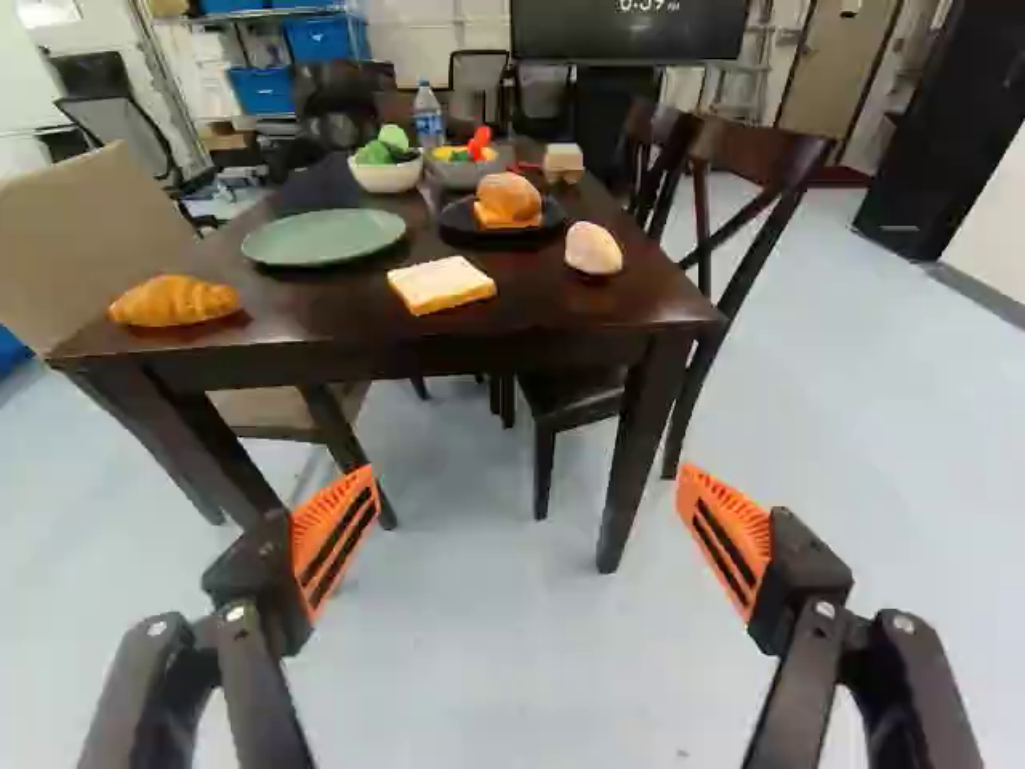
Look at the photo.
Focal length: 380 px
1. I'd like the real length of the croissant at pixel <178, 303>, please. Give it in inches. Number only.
5.8
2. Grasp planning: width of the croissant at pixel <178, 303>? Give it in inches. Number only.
2.4
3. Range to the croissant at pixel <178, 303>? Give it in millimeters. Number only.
435
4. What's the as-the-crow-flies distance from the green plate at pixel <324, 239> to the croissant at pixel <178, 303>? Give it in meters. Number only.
0.277
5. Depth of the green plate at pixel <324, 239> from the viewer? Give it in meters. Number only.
0.651
